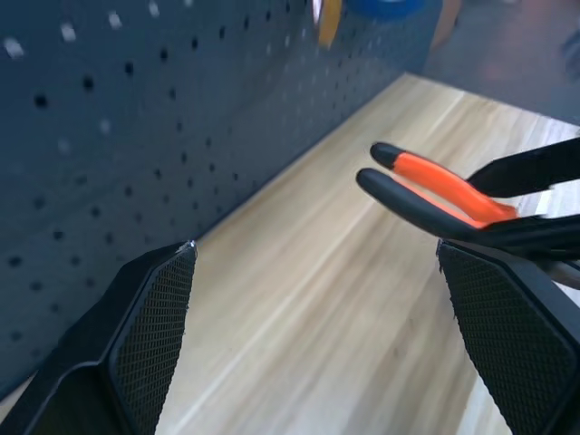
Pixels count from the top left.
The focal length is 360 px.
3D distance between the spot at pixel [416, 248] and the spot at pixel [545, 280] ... 24.5 cm
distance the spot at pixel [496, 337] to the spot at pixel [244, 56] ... 23.6 cm
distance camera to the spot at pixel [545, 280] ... 7.2 cm
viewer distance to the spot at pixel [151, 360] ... 7.0 cm
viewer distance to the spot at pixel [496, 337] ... 7.7 cm
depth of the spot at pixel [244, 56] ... 25.0 cm
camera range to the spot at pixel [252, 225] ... 32.4 cm
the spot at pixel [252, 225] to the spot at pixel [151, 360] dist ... 25.5 cm
